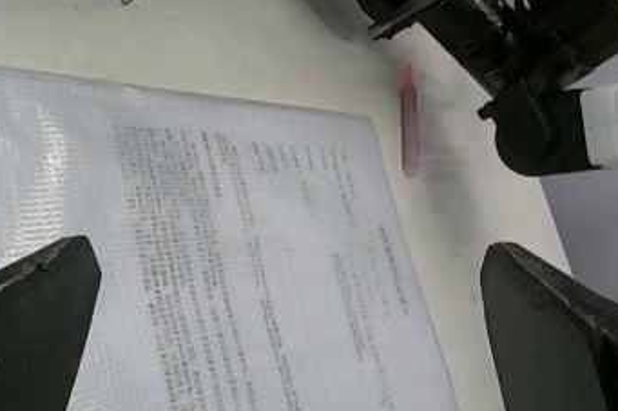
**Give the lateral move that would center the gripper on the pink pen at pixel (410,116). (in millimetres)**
Centering the tool tip on the pink pen at pixel (410,116) calls for a sideways translation of 81 mm to the right.

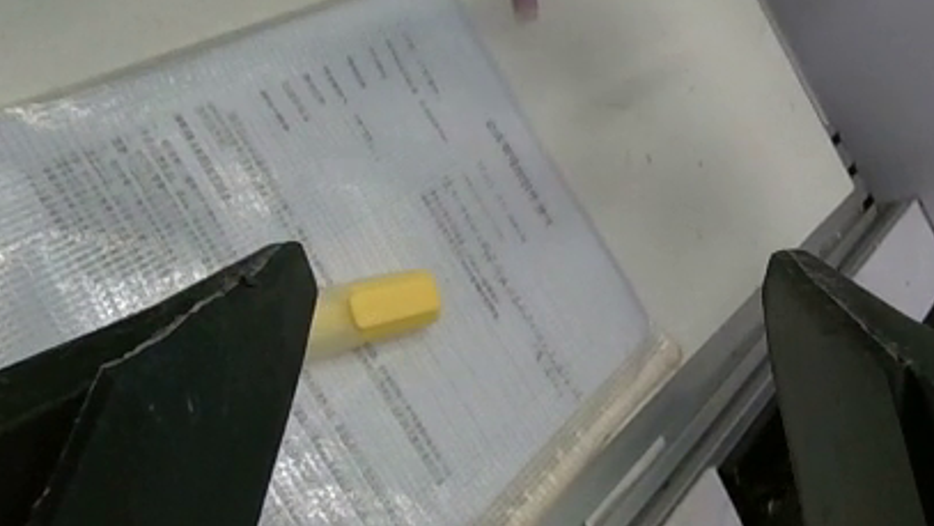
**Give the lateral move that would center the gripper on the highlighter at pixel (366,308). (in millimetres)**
Centering the tool tip on the highlighter at pixel (366,308) calls for a sideways translation of 71 mm to the left.

